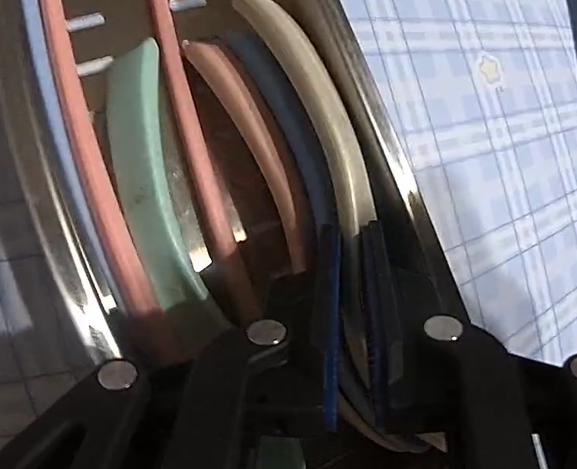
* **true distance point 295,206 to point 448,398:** 8 cm
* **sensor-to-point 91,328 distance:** 9 cm
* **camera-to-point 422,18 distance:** 19 cm
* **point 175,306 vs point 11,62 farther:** Point 175,306
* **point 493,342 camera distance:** 8 cm
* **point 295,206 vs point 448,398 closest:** Point 448,398
